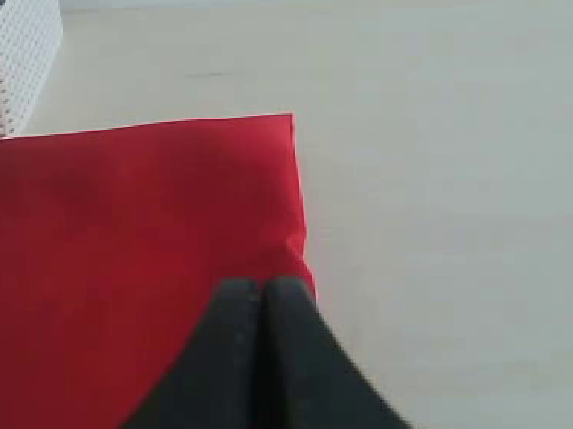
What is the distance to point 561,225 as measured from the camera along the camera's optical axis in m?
0.412

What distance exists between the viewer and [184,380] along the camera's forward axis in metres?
0.087

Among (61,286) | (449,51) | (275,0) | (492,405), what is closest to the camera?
(492,405)

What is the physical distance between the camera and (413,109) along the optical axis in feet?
1.672

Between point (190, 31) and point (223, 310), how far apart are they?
0.551m

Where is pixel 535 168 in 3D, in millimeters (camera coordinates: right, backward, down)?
(146, -451, -28)

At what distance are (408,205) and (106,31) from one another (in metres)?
0.338

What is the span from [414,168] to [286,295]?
357mm

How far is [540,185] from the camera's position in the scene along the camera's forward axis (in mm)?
439

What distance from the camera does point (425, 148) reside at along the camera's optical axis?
473 millimetres

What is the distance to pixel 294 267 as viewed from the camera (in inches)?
14.90

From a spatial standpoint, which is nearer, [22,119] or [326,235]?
[326,235]

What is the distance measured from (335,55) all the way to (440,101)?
0.102 meters

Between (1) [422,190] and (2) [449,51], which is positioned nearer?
(1) [422,190]

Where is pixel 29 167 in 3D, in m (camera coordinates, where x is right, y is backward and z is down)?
(-0.154, -0.447, -0.028)

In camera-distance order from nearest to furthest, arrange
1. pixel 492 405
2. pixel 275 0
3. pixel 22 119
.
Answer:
pixel 492 405, pixel 22 119, pixel 275 0

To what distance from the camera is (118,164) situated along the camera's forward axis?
0.447 metres

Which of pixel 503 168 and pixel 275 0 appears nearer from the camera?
pixel 503 168

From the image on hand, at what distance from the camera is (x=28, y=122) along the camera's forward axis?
519 millimetres

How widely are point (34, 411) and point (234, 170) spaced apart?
17.2cm

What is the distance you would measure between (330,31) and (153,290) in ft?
1.045

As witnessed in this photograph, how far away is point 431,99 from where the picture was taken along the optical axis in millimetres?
517

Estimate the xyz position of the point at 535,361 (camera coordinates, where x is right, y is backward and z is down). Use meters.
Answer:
(0.108, -0.345, 0.063)
